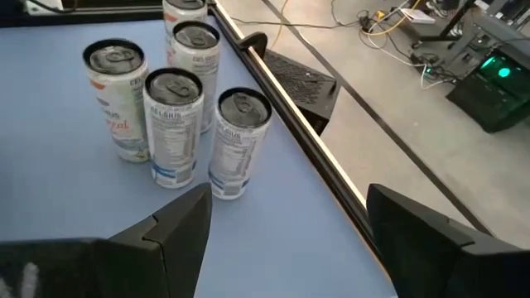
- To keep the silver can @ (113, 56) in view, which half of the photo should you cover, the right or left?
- right
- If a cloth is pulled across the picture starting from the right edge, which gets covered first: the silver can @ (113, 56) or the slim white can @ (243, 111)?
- the slim white can
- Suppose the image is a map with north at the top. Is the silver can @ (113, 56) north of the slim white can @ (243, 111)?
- yes
